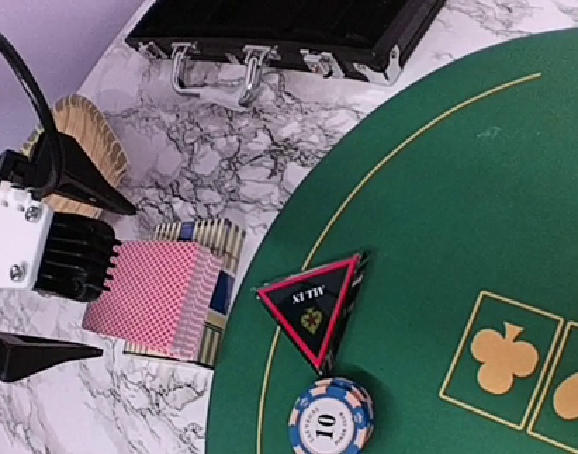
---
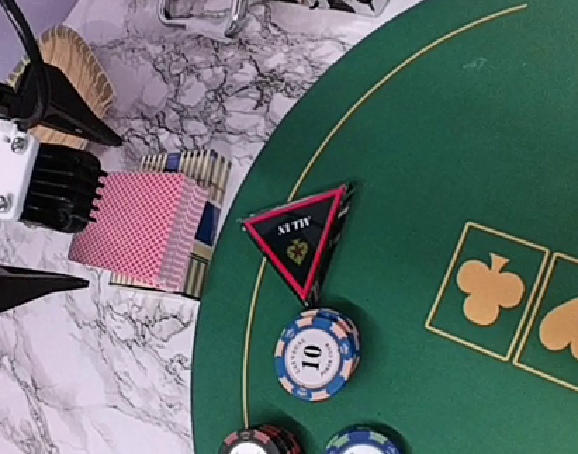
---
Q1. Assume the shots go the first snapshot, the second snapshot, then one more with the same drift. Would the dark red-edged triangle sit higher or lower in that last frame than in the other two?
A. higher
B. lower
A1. A

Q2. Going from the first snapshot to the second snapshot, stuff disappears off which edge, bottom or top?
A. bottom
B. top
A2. B

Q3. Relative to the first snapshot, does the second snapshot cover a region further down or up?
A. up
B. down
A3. B

